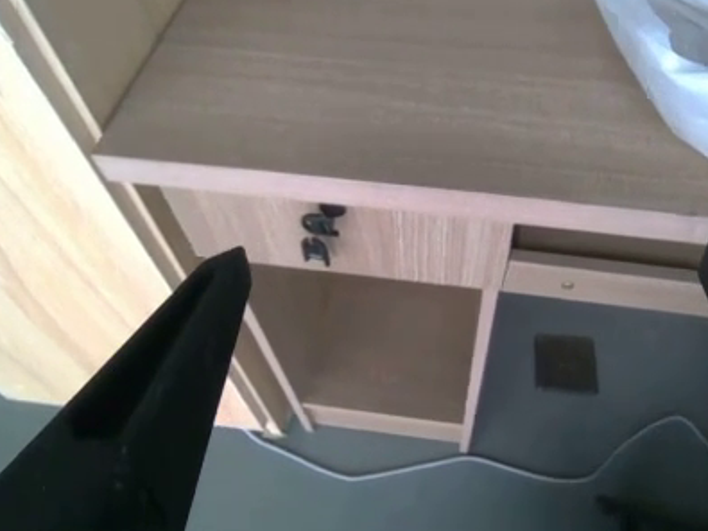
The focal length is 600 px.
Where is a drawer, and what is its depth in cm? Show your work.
Location: (400, 244)
Edge pixels: (180, 221), (506, 257)
Size in the image = √((506 - 180)² + (257 - 221)²) = 328 px
Physical size ≈ 27.8 cm
Distance = focal length × physical size / size in the image = 600 × 27.8 / 328 = 50.9 cm
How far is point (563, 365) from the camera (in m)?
1.097
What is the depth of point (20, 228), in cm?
53.2
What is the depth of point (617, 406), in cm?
105.5
